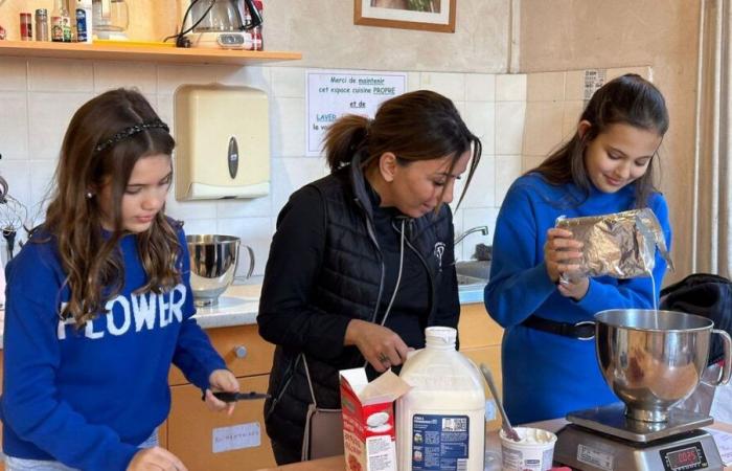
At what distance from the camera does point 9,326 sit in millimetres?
1433

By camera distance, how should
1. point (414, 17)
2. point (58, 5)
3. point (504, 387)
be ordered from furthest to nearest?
point (414, 17)
point (58, 5)
point (504, 387)

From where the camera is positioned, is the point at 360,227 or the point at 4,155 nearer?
the point at 360,227

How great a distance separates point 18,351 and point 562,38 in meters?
2.58

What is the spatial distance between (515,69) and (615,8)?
0.53 metres

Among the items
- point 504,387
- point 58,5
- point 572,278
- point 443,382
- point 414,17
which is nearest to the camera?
point 443,382

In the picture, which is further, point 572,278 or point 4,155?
point 4,155

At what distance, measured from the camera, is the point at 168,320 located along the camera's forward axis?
160 cm

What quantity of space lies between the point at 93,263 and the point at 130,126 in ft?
0.72

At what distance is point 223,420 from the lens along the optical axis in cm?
277

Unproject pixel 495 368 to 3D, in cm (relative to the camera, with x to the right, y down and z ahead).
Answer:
(44, 45, 322)

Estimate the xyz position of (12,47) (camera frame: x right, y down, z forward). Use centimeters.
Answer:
(-97, -52, 262)

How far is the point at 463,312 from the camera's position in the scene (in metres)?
3.10

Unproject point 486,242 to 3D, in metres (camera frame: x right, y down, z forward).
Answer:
(0.47, 0.03, 3.71)

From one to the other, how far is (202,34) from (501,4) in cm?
131

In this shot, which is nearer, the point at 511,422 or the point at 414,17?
the point at 511,422

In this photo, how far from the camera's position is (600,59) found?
131 inches

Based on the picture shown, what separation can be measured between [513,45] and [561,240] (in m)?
2.26

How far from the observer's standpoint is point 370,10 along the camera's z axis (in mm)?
3387

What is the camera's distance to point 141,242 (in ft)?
5.19

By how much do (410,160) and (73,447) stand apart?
0.73 m

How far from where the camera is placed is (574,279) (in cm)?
162

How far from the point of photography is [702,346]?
144cm
